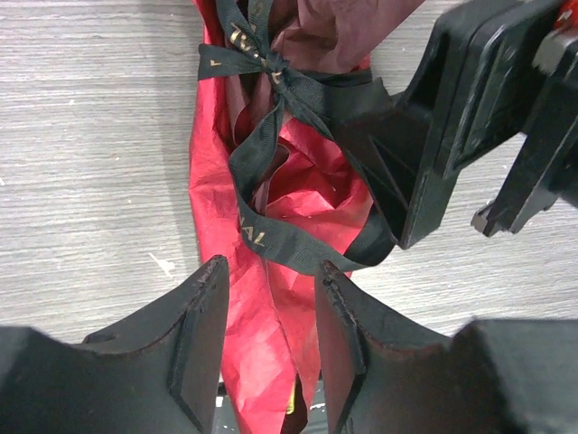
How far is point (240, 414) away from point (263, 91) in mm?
217

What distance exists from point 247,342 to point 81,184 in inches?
6.15

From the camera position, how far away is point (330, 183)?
0.811 ft

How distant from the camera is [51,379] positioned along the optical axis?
3.7 centimetres

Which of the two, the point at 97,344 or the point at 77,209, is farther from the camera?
the point at 77,209

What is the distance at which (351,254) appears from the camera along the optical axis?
237 mm

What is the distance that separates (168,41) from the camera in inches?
10.19

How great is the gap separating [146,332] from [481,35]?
102 mm

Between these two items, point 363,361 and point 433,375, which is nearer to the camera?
point 433,375

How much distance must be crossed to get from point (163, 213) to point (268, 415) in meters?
0.160

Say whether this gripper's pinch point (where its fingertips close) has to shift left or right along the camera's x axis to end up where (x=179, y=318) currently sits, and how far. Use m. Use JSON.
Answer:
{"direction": "left", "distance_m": 0.017}

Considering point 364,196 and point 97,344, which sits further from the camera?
point 364,196

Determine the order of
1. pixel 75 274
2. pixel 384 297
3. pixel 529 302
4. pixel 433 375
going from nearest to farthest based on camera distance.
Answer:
pixel 433 375
pixel 75 274
pixel 384 297
pixel 529 302

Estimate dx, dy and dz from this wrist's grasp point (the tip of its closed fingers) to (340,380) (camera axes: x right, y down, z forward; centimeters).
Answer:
(1.9, 1.7, -6.3)

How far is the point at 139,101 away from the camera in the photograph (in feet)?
0.855

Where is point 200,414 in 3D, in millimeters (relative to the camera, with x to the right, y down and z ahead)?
(-21, 46, 90)

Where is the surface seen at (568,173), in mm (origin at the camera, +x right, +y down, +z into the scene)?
(93, -15, 132)

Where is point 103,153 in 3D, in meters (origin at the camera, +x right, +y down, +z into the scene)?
(-0.126, -0.043, 0.260)

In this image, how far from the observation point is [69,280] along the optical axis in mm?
268

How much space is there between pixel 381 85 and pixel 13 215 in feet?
0.839

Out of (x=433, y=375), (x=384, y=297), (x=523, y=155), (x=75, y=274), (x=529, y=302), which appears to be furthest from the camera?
(x=529, y=302)

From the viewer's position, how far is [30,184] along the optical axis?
0.253 m

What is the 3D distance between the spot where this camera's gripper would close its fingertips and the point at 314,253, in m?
0.060

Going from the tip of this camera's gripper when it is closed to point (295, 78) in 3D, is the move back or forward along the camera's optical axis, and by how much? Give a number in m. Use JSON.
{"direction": "forward", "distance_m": 0.055}

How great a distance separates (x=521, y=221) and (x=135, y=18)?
0.252 m

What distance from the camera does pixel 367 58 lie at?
245 millimetres

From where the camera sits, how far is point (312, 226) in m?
0.229
